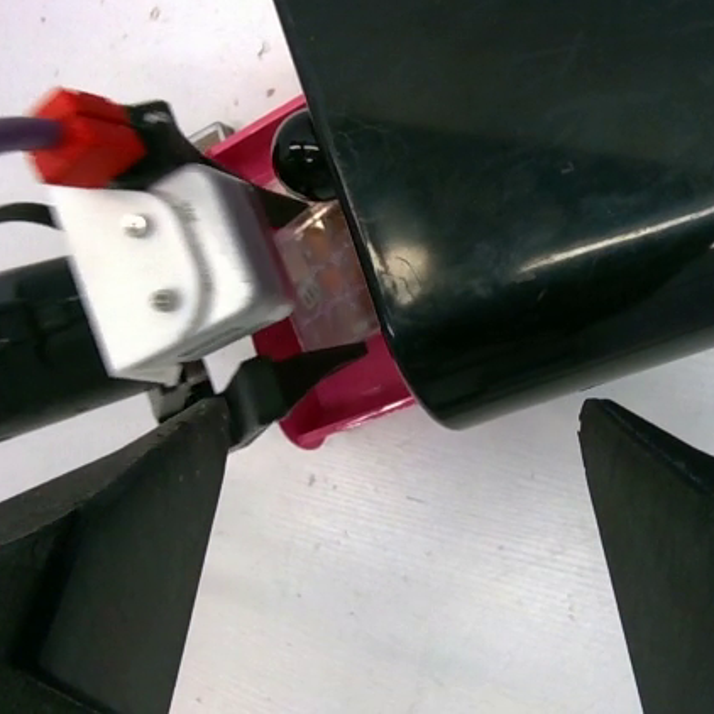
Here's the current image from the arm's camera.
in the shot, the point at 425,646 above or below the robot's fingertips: below
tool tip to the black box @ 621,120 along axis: 0.06 m
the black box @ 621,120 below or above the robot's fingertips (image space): above
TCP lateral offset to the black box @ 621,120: right 0.05 m
